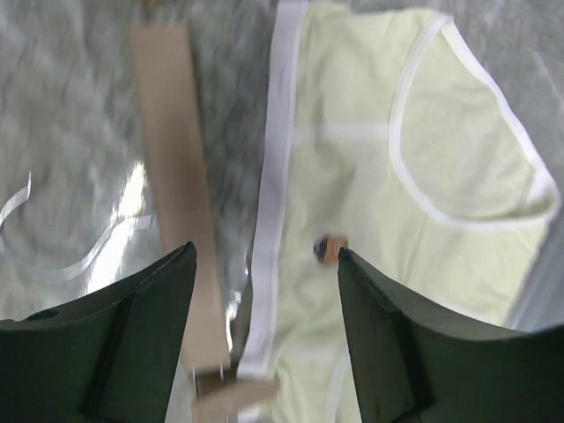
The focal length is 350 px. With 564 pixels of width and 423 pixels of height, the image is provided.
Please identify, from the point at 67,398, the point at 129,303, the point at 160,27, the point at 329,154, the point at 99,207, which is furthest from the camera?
the point at 329,154

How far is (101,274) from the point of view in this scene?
0.647 ft

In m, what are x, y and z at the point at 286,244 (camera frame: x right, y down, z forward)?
(0.004, 0.019, 0.212)

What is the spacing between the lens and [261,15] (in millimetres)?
190

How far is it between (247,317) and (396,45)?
193 millimetres

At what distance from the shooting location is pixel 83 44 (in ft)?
0.569

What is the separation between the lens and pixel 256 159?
20.5 centimetres

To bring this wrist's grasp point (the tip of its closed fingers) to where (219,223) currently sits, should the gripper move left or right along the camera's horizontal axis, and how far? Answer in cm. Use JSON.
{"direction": "left", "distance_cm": 3.1}

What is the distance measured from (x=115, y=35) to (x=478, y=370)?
0.672ft

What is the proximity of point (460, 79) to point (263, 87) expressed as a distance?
0.130 metres

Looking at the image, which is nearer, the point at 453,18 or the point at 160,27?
the point at 160,27

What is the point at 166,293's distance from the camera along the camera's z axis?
11.2 centimetres

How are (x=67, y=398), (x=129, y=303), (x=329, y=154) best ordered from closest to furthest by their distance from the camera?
(x=67, y=398)
(x=129, y=303)
(x=329, y=154)

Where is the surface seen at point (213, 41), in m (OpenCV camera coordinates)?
(-0.037, -0.094, 0.187)

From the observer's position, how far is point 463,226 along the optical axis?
9.61 inches

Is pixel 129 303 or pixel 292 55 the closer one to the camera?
pixel 129 303

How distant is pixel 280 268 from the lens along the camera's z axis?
0.213 m

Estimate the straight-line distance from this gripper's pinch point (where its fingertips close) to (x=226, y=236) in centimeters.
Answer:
6.6

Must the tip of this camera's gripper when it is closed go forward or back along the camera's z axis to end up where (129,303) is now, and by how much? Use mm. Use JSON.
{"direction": "back", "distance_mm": 64}

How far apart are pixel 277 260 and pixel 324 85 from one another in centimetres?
10.8

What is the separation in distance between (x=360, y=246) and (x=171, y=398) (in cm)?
15.8

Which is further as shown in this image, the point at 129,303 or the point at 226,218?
the point at 226,218

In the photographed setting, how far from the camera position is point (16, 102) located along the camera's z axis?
0.172 meters

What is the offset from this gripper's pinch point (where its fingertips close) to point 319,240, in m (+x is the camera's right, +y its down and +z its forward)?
(0.030, -0.001, 0.068)

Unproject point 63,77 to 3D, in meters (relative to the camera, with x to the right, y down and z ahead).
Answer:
(-0.111, -0.069, 0.174)

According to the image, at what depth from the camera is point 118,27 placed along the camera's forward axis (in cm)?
17.5

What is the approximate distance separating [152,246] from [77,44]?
112mm
